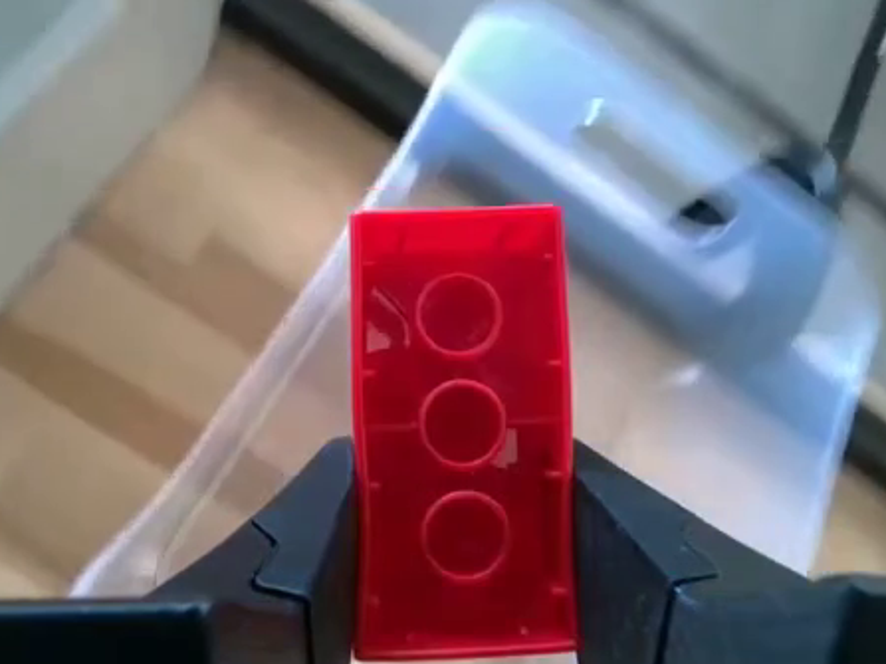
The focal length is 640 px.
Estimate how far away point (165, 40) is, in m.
0.175
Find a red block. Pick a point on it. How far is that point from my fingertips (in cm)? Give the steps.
Where the fingertips would meet: at (452, 467), depth ≈ 10.9 cm
Red block: at (460, 429), depth ≈ 9.3 cm
Ahead = object depth - fingertip depth = 9.3 - 10.9 = -1.6 cm
Right of the fingertips ≈ 0.0 cm
Down from the fingertips ≈ -0.8 cm
Total distance = √(ahead² + right² + down²) = √((-1.6)² + 0.0² + (-0.8)²) = 1.8 cm
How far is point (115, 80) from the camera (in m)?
0.164
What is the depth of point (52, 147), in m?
0.155
